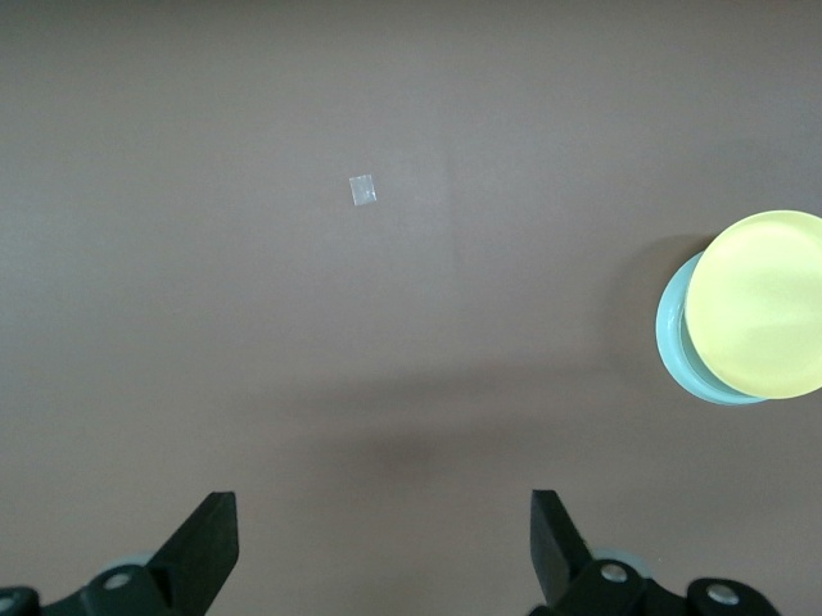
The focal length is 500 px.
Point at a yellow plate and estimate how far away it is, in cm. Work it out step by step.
Pixel: (754, 291)
Endpoints: (753, 216), (753, 394)
Size in pixels = 394 - 216 = 178 px
Physical size: about 16.9 cm
Depth = focal length * physical size / size in pixels = 500 * 16.9 / 178 = 47.5 cm
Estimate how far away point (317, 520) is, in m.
0.57
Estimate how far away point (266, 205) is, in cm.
54.0
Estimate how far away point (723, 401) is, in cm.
53.9
